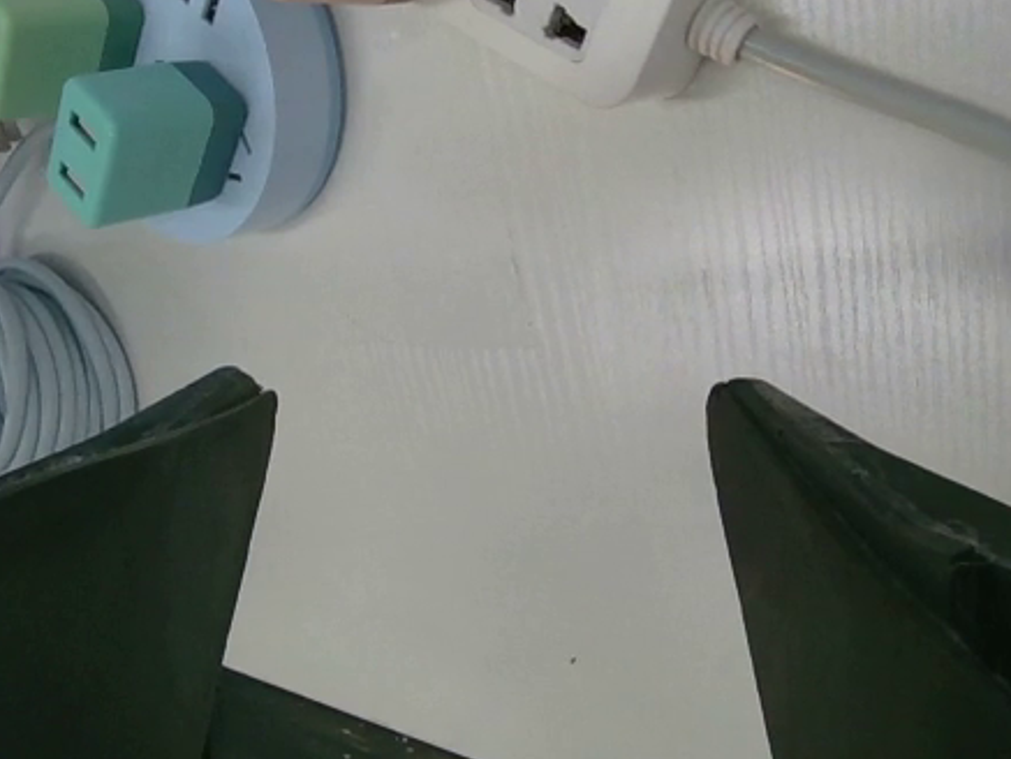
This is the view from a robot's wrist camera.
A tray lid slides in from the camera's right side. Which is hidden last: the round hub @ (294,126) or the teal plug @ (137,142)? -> The teal plug.
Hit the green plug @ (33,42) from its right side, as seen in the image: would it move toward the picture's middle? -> No.
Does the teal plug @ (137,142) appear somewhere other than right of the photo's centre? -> Yes.
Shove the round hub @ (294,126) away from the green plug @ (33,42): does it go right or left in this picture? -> Right.
